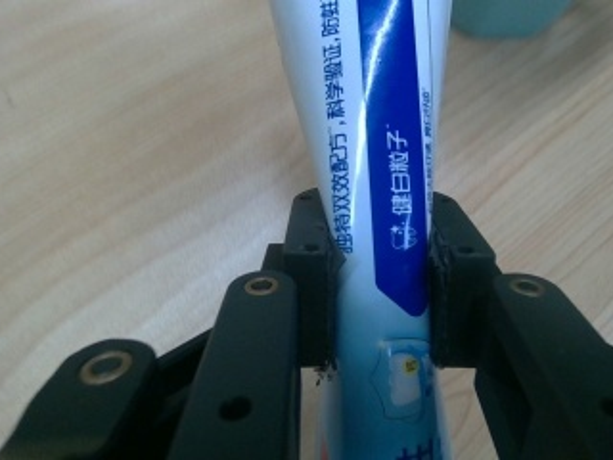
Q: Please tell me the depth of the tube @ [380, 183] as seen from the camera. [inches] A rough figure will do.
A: 3 in
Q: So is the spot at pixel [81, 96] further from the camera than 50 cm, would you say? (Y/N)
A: N
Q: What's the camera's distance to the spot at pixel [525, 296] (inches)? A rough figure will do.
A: 3 in
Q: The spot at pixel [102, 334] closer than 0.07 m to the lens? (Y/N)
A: N
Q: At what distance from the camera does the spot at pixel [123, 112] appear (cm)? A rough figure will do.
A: 18 cm
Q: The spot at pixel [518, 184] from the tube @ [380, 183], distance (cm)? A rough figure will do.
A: 12 cm
